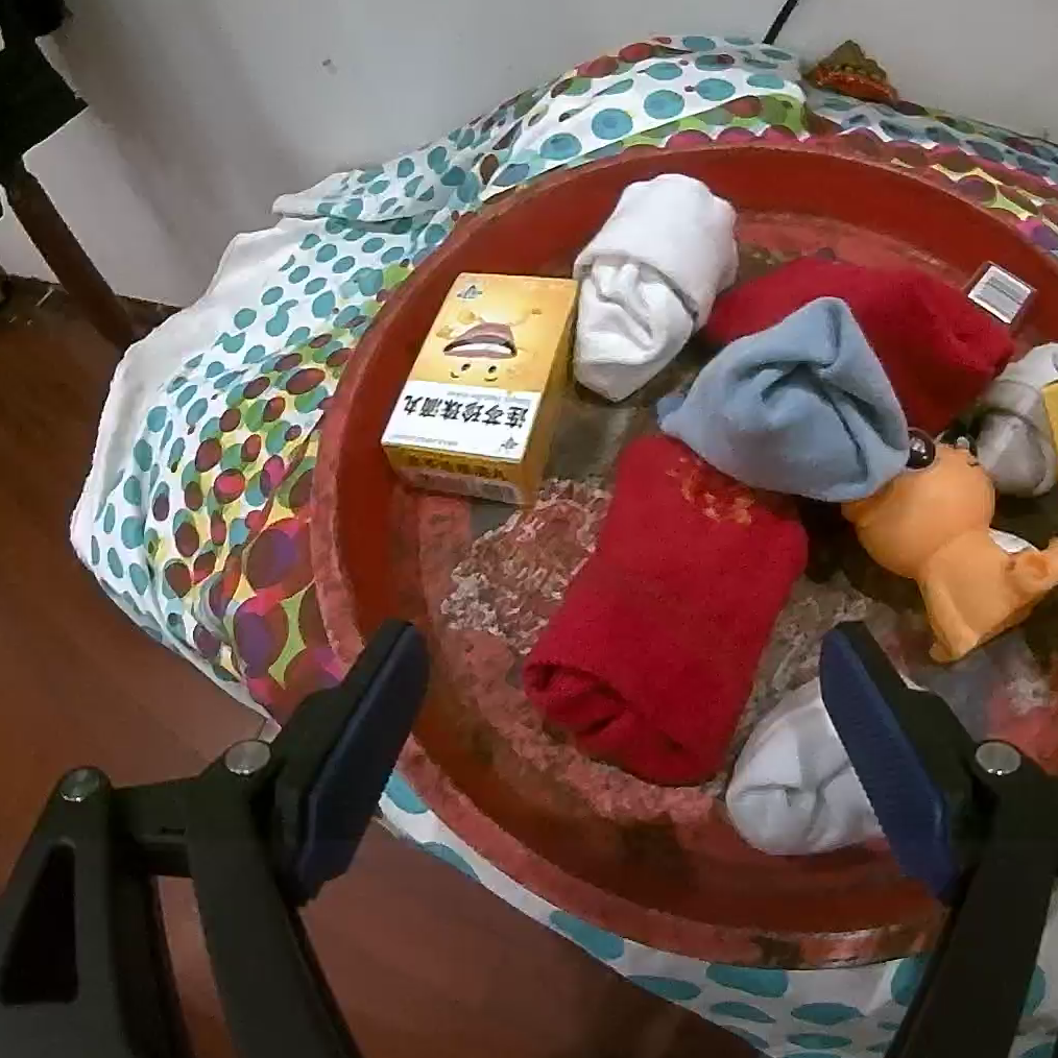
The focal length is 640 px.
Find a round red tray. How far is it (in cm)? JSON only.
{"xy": [646, 862], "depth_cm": 15.1}
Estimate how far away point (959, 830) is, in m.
0.060
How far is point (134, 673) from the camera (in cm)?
78.5
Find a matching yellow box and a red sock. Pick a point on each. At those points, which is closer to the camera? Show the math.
Matching yellow box: at (473, 419), depth ~ 20.3 cm
Red sock: at (646, 659), depth ~ 13.9 cm
Comparison: 13.9 < 20.3
Answer: red sock
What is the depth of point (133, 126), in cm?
66.3
